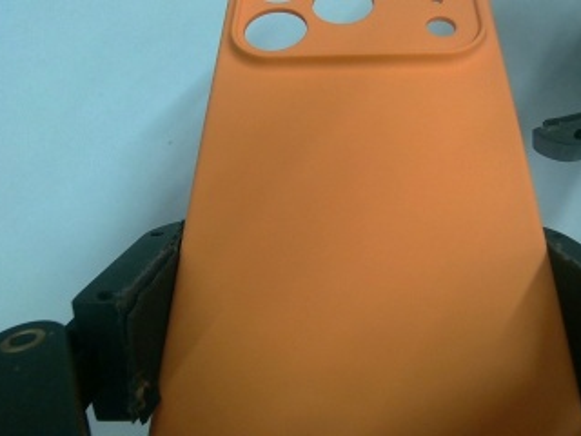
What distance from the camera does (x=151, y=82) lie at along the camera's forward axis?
18.5 cm

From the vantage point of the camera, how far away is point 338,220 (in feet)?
0.262

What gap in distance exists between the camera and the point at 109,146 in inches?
6.86

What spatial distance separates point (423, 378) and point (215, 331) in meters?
0.039

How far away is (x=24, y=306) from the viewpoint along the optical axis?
5.99 inches

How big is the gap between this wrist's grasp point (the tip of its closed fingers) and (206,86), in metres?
0.113

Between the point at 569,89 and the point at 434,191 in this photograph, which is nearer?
the point at 434,191

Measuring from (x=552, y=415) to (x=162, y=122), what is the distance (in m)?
0.170

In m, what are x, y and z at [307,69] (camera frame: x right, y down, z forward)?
(0.004, -0.035, 0.093)

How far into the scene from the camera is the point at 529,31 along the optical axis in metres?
0.195

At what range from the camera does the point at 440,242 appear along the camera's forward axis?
7.7 cm

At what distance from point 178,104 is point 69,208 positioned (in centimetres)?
6.3

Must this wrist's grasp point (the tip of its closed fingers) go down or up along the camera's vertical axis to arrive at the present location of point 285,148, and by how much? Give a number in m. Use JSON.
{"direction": "up", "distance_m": 0.023}

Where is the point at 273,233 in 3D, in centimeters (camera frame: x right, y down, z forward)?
(-0.3, 0.3, 8.0)

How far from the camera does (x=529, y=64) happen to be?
188 millimetres

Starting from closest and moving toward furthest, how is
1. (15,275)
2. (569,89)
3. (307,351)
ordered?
(307,351) < (15,275) < (569,89)

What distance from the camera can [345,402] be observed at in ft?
0.227

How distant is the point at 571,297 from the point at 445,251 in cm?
2.4

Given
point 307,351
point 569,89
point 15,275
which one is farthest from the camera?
point 569,89

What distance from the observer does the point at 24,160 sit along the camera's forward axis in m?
0.172

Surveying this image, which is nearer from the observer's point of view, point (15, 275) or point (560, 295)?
point (560, 295)

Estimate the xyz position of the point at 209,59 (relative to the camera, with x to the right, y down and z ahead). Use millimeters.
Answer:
(-38, -76, 190)

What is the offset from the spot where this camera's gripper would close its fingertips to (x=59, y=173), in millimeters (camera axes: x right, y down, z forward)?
(-113, -26, 57)

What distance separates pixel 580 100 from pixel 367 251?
175mm

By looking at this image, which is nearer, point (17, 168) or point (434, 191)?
point (434, 191)

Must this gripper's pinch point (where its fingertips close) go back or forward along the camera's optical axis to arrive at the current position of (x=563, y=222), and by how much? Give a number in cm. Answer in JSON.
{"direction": "forward", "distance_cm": 4.9}

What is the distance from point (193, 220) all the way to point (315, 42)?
51 mm
